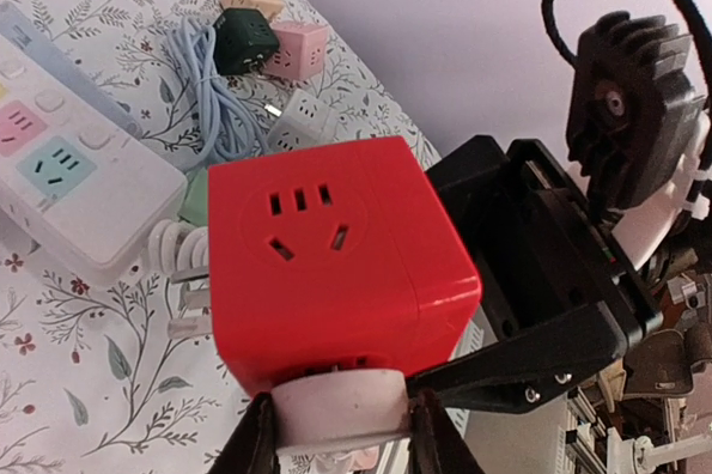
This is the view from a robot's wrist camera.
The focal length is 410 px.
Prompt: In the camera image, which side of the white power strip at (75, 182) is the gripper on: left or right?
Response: Right.

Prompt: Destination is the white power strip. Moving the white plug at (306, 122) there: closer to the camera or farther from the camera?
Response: Closer.

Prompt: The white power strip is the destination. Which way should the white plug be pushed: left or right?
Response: Left.

